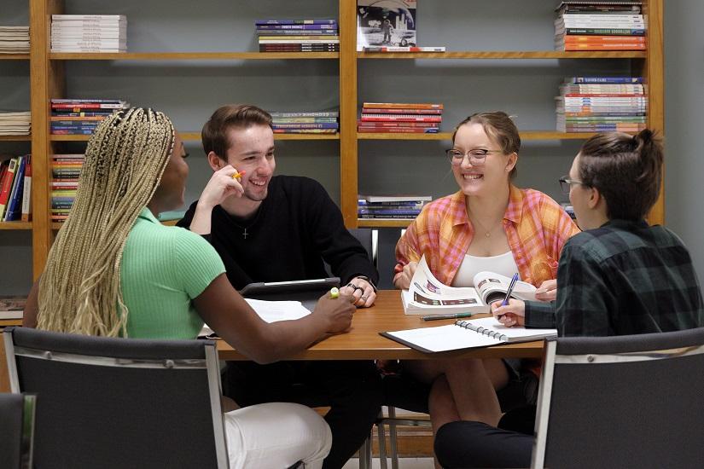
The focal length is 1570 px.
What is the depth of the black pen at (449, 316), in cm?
406.2
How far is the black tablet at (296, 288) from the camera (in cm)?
415.5
